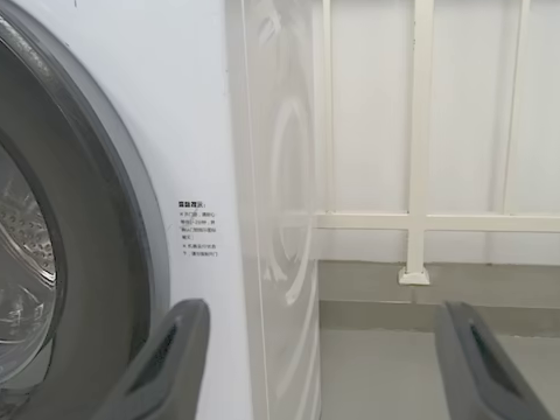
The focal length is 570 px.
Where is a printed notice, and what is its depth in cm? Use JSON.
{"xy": [197, 219], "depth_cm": 50.0}
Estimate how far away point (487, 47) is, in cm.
143.7
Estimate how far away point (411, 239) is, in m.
1.521
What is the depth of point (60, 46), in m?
0.462
